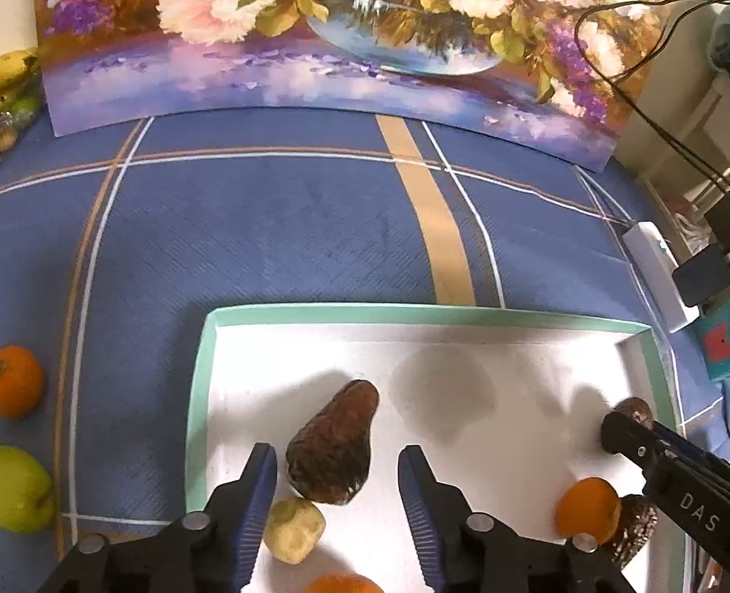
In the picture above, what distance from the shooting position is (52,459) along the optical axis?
0.11 metres

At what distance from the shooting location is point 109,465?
0.390 feet

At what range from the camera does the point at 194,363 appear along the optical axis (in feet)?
0.50

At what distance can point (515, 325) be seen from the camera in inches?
7.37

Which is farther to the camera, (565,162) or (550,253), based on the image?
(565,162)

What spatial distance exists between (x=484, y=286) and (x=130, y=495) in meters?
0.22

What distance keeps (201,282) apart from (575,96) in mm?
392

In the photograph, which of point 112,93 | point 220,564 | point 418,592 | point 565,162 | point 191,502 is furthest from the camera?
point 565,162

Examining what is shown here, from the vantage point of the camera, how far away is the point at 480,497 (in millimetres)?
151

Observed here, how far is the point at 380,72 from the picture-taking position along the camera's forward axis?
26.6cm

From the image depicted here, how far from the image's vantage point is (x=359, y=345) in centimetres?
17.5

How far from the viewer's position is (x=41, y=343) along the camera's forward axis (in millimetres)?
134

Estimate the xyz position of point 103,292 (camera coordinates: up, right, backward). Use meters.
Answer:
(0.008, -0.138, -0.157)

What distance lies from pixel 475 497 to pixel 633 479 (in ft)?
0.46

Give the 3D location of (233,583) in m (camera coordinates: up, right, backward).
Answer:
(-0.057, -0.026, -0.053)

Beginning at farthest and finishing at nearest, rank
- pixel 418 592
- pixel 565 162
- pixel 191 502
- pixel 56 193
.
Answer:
pixel 565 162 → pixel 56 193 → pixel 418 592 → pixel 191 502

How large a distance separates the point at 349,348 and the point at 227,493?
0.10m

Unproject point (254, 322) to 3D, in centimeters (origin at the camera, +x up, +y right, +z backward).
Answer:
(-1.0, -4.7, -14.9)

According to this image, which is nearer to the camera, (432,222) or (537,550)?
(537,550)

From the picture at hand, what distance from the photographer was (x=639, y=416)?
153 millimetres

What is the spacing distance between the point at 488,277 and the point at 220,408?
170 mm

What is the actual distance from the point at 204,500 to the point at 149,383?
6.5 centimetres

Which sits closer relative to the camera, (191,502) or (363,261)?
(191,502)
